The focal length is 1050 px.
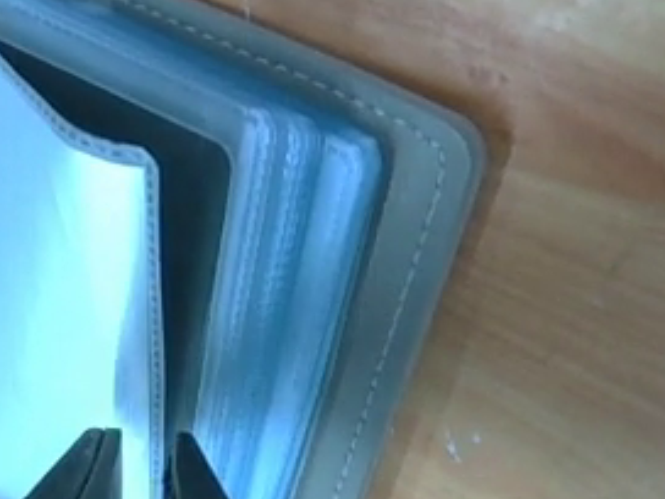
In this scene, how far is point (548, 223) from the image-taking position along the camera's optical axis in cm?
13.4

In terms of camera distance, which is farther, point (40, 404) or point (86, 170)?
point (40, 404)

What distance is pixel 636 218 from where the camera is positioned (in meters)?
0.13

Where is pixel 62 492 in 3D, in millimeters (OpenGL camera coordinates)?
(-29, -27, -111)

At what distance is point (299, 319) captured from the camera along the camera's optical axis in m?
0.14

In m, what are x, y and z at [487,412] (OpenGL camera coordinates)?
(0.021, -0.023, -0.150)

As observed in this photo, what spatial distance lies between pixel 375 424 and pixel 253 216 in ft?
0.12

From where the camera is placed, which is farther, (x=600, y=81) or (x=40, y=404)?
(x=40, y=404)

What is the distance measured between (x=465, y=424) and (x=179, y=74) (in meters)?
0.06

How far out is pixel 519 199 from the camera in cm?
13.4

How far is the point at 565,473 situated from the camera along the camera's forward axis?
0.484ft

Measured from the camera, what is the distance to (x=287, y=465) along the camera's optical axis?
0.16m

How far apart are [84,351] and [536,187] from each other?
0.07 m

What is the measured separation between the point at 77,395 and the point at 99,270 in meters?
0.03

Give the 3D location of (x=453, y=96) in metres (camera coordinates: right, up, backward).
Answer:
(0.014, 0.018, -0.133)

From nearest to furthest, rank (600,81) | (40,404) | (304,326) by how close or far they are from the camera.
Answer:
(600,81)
(304,326)
(40,404)

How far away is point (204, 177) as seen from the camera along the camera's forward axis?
135 mm

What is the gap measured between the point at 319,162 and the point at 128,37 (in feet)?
0.11

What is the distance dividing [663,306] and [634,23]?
0.03m

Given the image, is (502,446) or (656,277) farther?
(502,446)

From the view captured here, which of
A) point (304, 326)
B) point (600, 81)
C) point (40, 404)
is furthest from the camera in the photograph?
point (40, 404)

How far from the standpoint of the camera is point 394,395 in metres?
0.15

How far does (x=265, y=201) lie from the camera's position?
0.13 meters
